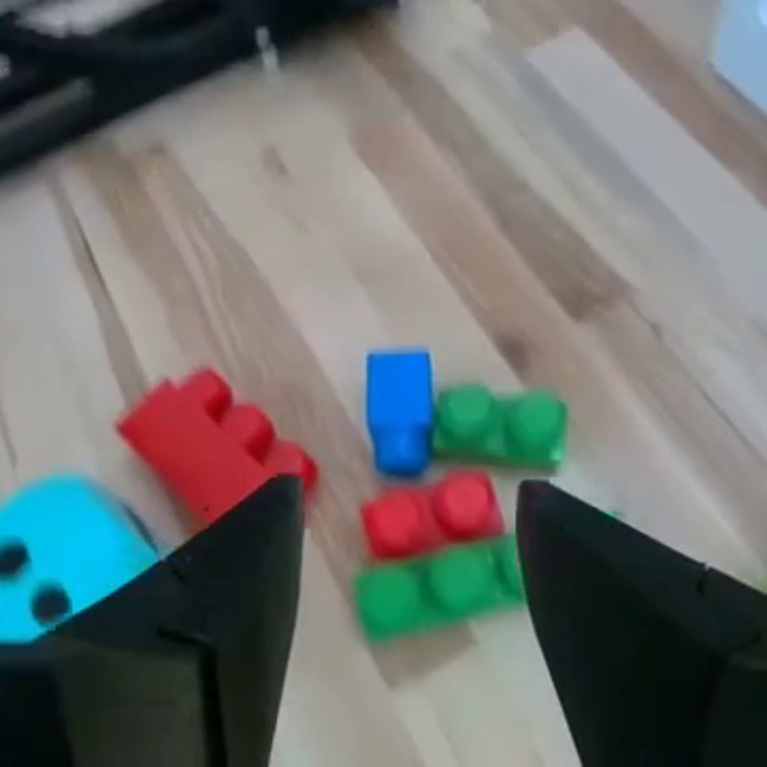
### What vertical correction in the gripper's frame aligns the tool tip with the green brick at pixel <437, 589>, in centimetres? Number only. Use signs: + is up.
-12.8

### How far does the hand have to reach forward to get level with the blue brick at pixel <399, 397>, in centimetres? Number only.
21.7

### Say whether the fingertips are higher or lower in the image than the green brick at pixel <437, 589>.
Higher

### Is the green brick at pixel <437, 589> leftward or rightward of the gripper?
right

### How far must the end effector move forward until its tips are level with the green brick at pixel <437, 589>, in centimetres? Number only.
15.0

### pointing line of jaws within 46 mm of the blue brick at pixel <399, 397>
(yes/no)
No

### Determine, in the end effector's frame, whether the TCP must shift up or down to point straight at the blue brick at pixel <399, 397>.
down

